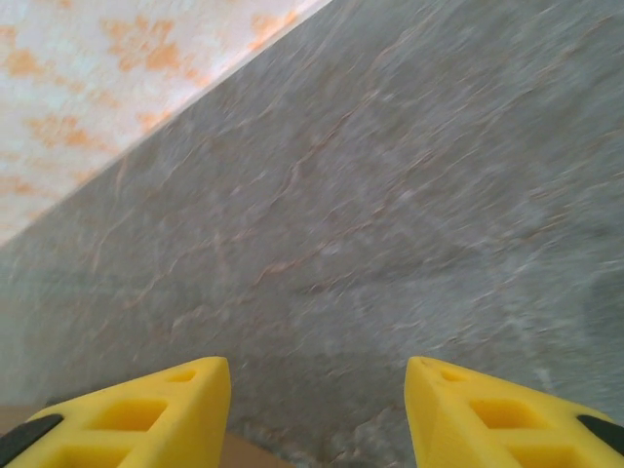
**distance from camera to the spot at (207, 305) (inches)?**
8.8 inches

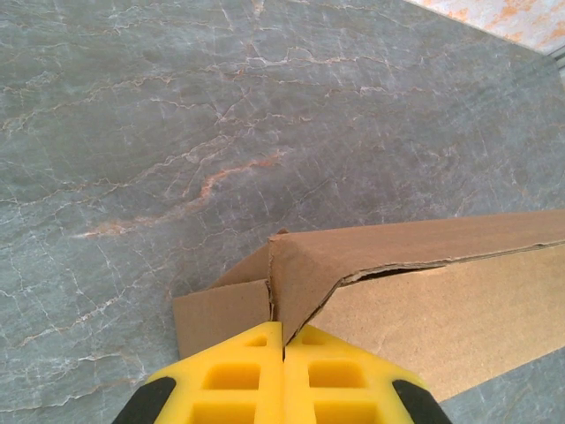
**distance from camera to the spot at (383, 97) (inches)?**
15.6 inches

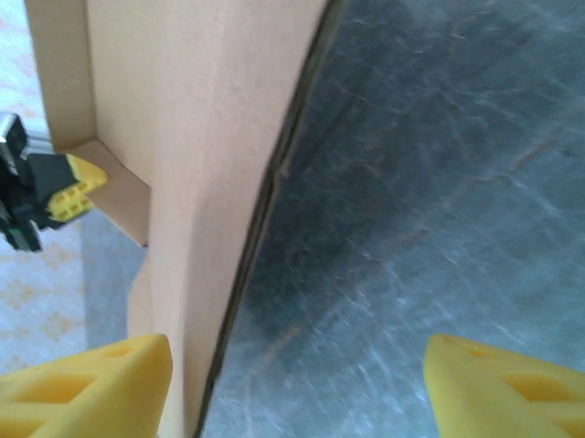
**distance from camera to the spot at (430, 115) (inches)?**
6.9 inches

